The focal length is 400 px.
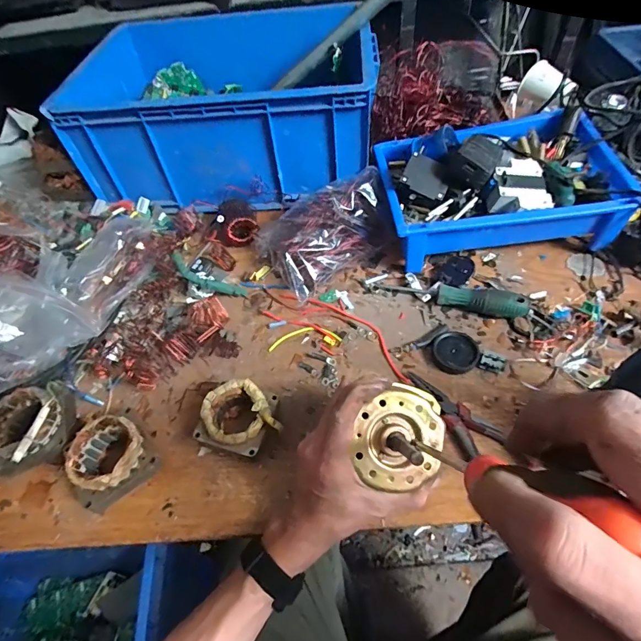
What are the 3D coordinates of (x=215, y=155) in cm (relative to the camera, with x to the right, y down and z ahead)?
(-15.9, -24.9, 60.5)

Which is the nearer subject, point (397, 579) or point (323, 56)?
point (323, 56)

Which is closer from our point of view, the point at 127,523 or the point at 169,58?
the point at 127,523

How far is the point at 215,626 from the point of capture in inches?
12.83

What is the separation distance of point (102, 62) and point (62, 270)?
0.416 m

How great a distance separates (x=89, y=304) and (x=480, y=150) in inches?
21.80

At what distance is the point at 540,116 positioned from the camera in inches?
23.98

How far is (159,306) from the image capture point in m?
0.573

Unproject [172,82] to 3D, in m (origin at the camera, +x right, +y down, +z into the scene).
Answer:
(-0.286, -0.462, 0.776)

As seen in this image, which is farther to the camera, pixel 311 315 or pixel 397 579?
pixel 397 579

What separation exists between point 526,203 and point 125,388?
55.4 cm

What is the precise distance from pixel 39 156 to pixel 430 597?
1.168 meters

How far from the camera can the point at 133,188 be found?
2.228 ft

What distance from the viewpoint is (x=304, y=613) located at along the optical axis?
514mm

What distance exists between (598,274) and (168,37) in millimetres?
842

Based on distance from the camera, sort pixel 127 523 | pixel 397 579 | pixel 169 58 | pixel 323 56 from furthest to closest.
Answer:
pixel 397 579 → pixel 169 58 → pixel 323 56 → pixel 127 523

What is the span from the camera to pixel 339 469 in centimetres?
33.3

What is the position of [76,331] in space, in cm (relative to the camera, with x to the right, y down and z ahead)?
(-29.1, 1.3, 47.4)

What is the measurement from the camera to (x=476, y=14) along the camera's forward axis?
1.064 m

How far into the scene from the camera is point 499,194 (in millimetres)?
513

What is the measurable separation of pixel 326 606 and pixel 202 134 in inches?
26.46

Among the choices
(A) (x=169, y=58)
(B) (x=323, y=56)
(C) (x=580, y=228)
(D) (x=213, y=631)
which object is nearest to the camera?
(D) (x=213, y=631)

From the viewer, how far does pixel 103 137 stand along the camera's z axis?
1.988 feet
